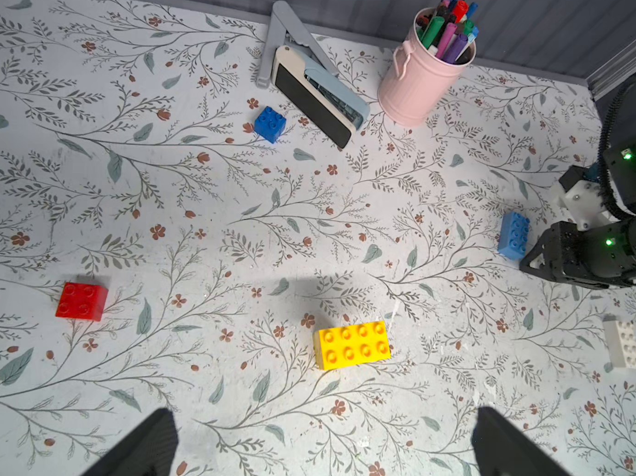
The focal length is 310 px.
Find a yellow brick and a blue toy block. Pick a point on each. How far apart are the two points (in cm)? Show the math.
Yellow brick: at (358, 344), depth ≈ 27.7 cm
Blue toy block: at (514, 223), depth ≈ 46.9 cm
Offset in the image plane ≈ 28.5 cm
Depth offset = 46.9 - 27.7 = 19.2 cm
Distance = sqrt(offset in the image plane^2 + depth offset^2) = sqrt(28.5^2 + 19.2^2) = 34.4 cm
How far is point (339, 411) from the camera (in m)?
0.347
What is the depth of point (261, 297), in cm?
36.3
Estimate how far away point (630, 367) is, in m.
0.447
